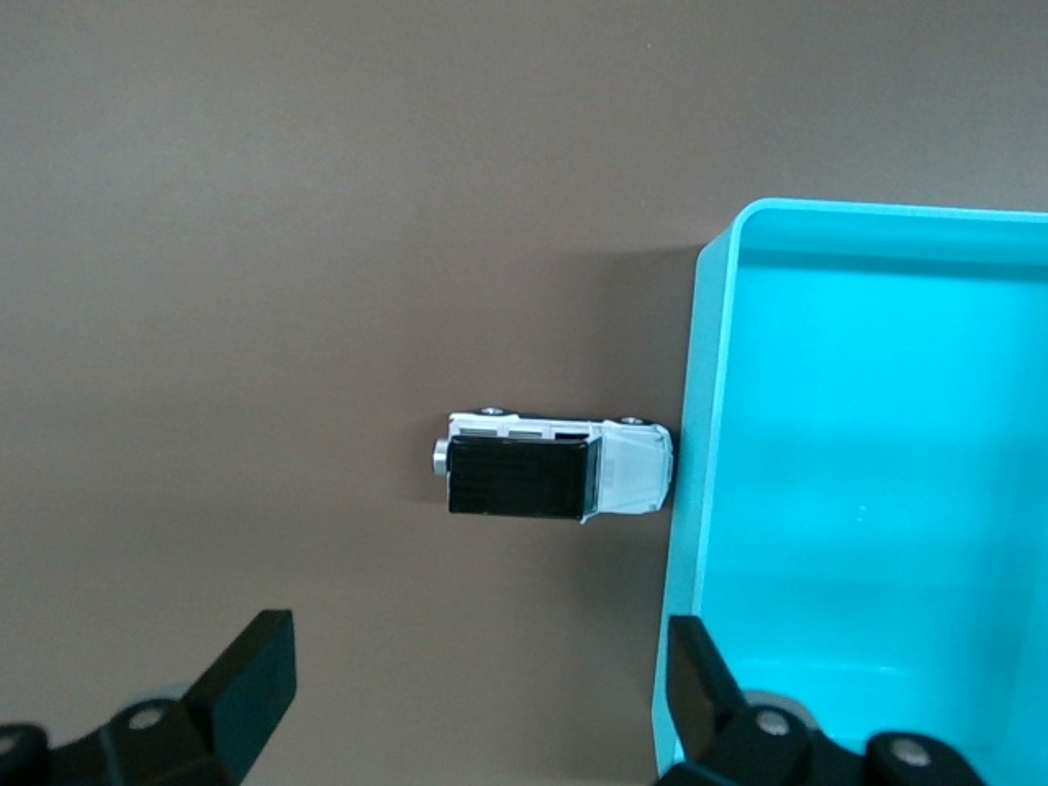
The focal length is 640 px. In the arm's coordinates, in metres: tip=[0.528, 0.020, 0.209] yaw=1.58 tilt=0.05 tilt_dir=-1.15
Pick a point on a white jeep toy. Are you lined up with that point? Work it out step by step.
White jeep toy: pixel (551, 469)
Where the gripper would land: (516, 469)
Offset right in the picture ≈ 0.018 m
Offset up in the picture ≈ 0.000 m
Picture right, in the arm's axes = (cos(yaw), sin(yaw)) = (cos(1.58), sin(1.58)) = (-0.009, 1.000)
Picture up, in the arm's axes = (-sin(yaw), cos(yaw)) = (-1.000, -0.009)
Move = offset right * picture right + offset up * picture up = 0.018 * (-0.009, 1.000) + 0.000 * (-1.000, -0.009) = (0.000, 0.018) m
Goal = tip + move = (0.528, 0.020) + (0.000, 0.018) = (0.528, 0.038) m
Length of the move = sqrt(0.000^2 + 0.018^2) = 0.018 m
Lined up (within 0.02 m)? 0.018 < 0.02, so yes
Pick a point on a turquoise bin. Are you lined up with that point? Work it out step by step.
Turquoise bin: pixel (903, 490)
Where the gripper would land: (516, 469)
Offset right in the picture ≈ 0.227 m
Offset up in the picture ≈ -0.028 m
Picture right, in the arm's axes = (cos(yaw), sin(yaw)) = (cos(1.58), sin(1.58)) = (-0.009, 1.000)
Picture up, in the arm's axes = (-sin(yaw), cos(yaw)) = (-1.000, -0.009)
Move = offset right * picture right + offset up * picture up = 0.227 * (-0.009, 1.000) + (-0.028) * (-1.000, -0.009) = (0.026, 0.227) m
Goal = tip + move = (0.528, 0.020) + (0.026, 0.227) = (0.554, 0.247) m
Length of the move = sqrt(0.026^2 + 0.227^2) = 0.228 m
Lined up (within 0.02 m)? 0.228 >= 0.02, so no
